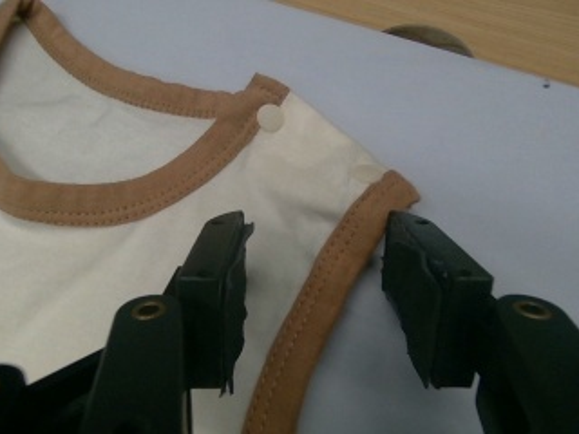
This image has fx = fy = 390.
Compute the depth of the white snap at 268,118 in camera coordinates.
Around 13.0 cm.
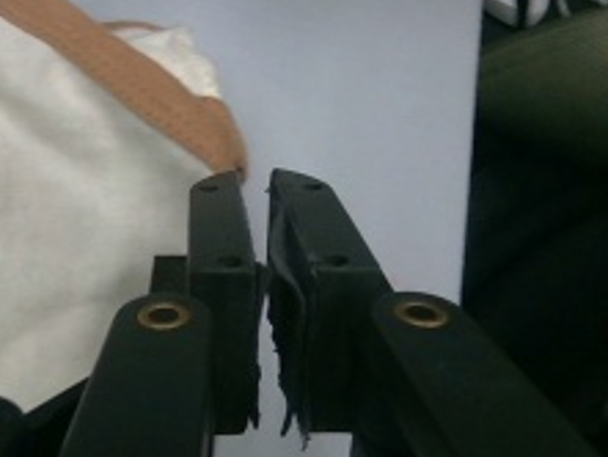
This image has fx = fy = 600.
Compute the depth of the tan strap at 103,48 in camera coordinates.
Around 12.0 cm.
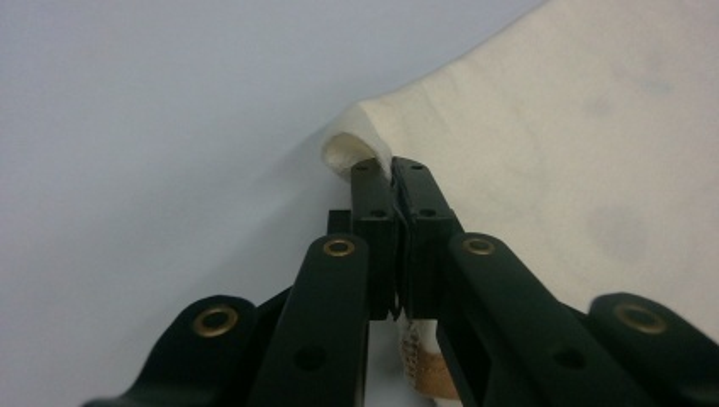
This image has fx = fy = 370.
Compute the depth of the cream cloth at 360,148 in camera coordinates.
Around 11.7 cm.
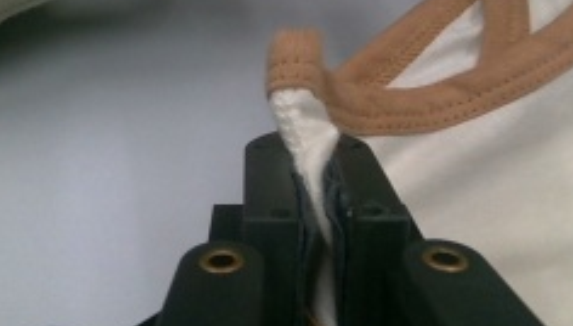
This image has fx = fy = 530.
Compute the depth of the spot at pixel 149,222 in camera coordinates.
Around 16.3 cm.
